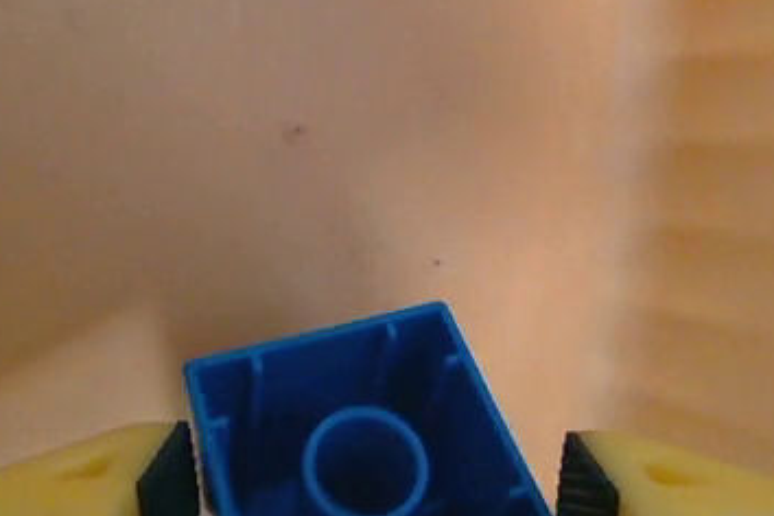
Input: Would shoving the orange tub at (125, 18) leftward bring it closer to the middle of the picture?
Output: no
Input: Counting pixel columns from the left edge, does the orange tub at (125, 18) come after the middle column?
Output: no
